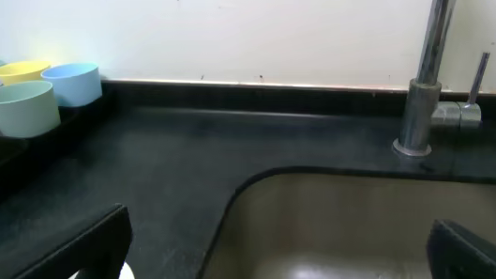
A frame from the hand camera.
- Which way — left or right — should the gripper slide to line up with the faucet?
Options: left | right
- right
- Would the cup be to the right of the fingers in this picture?
Options: Yes | No
- No
- Quick check: if the gripper pushes 60cm straight ahead, do the fingertips stop short of the faucet?
Options: Yes | No
- No
